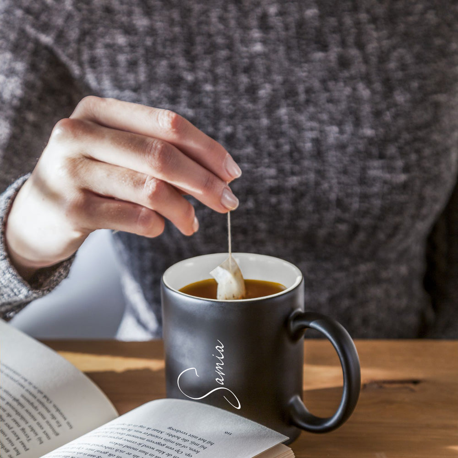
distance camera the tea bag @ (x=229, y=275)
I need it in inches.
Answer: 17.6 inches
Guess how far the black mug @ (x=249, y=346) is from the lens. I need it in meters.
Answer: 0.416 meters
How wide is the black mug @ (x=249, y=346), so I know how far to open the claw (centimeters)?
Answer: 9.1 centimeters
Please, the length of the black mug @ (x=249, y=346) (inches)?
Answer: 5.1 inches
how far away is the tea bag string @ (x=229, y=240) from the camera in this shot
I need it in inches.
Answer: 18.2 inches
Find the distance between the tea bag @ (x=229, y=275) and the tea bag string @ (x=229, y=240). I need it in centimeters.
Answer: 2.5 centimeters
